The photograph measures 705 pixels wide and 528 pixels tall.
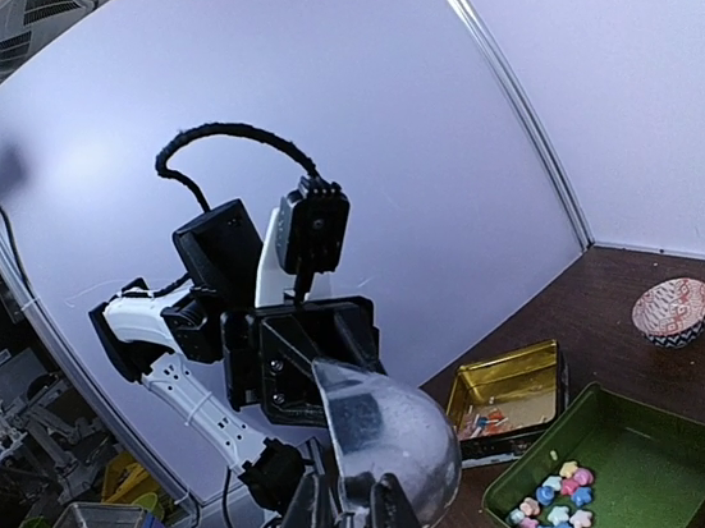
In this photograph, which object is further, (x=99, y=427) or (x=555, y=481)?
(x=99, y=427)

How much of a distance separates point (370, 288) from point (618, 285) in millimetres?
453

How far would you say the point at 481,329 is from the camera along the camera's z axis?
857 millimetres

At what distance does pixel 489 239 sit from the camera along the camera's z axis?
0.840 metres

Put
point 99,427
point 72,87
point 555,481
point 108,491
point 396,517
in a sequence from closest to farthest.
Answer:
point 396,517 < point 555,481 < point 72,87 < point 108,491 < point 99,427

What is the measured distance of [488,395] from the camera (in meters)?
0.633

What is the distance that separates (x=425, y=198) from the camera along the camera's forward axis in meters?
0.798

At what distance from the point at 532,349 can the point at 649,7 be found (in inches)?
21.02

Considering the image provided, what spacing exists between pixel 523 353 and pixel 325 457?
0.392m

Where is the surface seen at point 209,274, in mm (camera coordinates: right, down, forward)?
(-109, 8, 318)

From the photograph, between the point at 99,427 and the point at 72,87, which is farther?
the point at 99,427

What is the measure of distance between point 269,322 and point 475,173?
684mm

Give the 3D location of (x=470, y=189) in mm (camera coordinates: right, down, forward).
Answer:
(230, -144, 819)

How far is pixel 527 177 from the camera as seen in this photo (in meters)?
0.849

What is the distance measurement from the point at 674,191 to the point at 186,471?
1032mm

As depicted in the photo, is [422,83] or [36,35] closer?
[422,83]

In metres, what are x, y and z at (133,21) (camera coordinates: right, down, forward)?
(-0.396, -0.442, 0.634)

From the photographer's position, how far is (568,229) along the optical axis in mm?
888

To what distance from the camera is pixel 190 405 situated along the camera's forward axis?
1.770 ft

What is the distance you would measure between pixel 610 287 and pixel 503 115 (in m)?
0.403

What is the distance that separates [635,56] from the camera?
51.2cm

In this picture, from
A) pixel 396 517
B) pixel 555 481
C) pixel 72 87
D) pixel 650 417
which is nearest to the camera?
pixel 396 517

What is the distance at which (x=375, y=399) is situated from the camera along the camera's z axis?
0.129m
